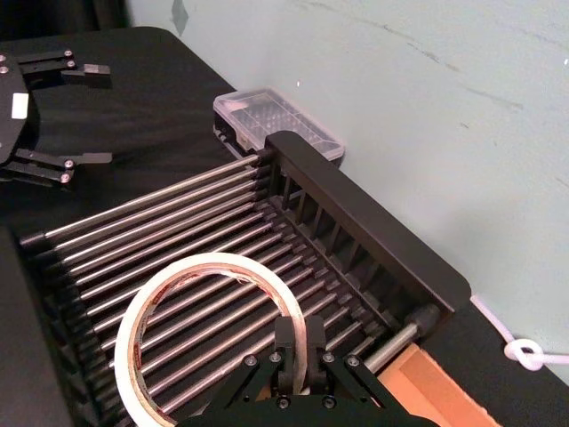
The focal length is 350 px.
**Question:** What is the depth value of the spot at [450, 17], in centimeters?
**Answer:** 25.0 cm

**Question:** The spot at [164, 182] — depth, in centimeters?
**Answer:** 39.8 cm

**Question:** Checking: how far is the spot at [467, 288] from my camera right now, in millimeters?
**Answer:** 233 mm

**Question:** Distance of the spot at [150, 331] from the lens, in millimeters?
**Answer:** 275 mm

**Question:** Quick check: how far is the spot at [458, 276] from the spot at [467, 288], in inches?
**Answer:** 0.4 in

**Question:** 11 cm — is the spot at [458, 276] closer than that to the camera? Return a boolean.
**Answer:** false

